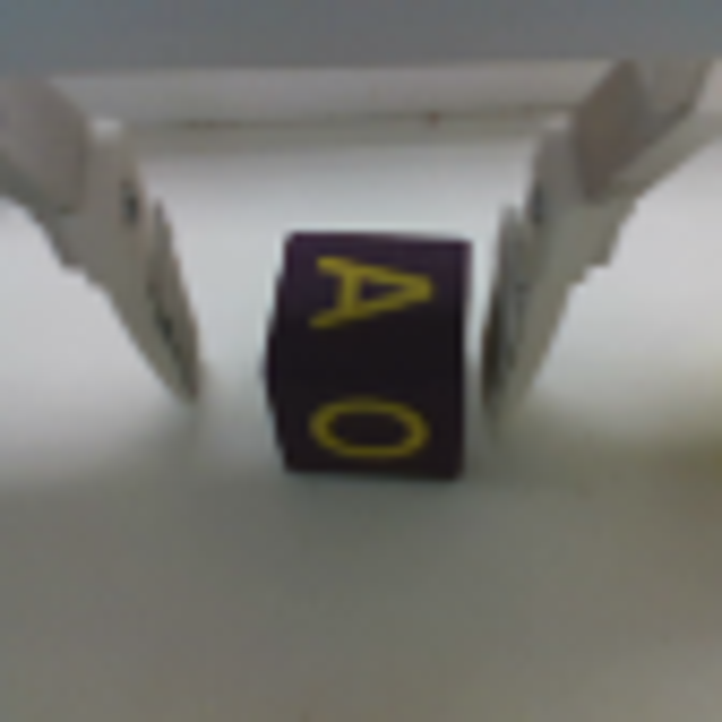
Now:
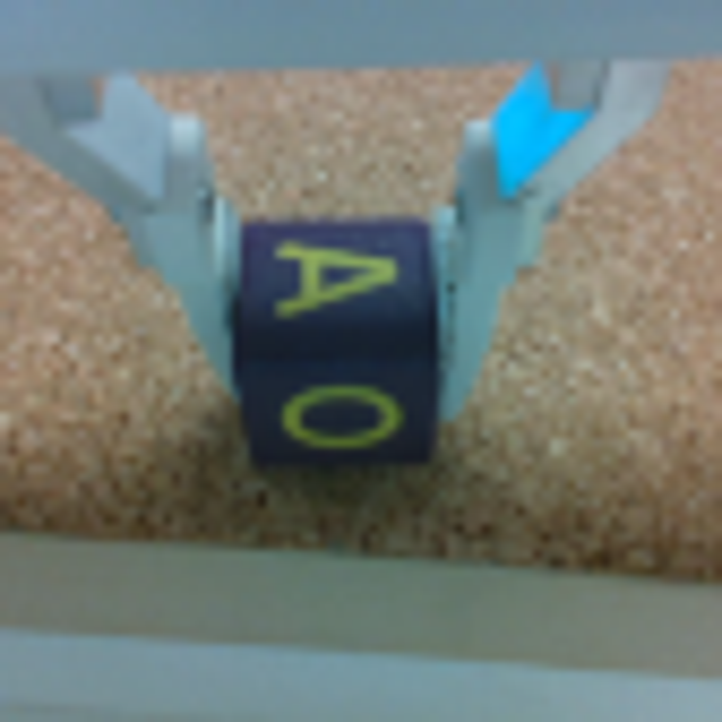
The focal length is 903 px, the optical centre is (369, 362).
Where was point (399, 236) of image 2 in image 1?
moved
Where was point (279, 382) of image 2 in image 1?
moved
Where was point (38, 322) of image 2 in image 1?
out of view
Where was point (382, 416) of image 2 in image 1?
moved
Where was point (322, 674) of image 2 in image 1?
out of view
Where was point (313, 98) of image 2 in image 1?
out of view
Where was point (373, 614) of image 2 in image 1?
out of view
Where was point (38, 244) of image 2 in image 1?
out of view
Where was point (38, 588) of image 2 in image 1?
out of view
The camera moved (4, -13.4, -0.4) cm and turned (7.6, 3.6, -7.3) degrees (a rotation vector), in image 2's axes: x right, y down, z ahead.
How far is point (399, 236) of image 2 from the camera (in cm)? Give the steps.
Match in image 1: it moved, so can't triangulate
Depth by eye ≈ 16.4 cm
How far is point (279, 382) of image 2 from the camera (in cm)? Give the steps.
Match in image 1: it moved, so can't triangulate
Depth by eye ≈ 16.3 cm
